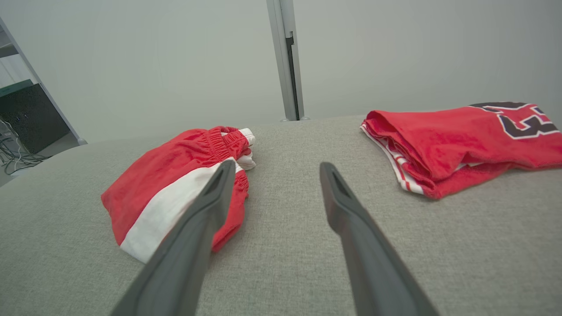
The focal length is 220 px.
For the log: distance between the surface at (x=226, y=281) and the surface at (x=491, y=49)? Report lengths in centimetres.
roughly 77.7 centimetres
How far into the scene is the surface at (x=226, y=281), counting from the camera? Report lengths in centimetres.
Somewhere near 17.6 centimetres.
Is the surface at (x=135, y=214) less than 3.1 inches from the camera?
no
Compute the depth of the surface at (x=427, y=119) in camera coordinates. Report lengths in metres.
Depth: 0.274 metres.
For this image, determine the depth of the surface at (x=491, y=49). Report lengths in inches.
20.4 inches from the camera.
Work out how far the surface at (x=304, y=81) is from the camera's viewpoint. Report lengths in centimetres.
Its depth is about 65.1 centimetres.
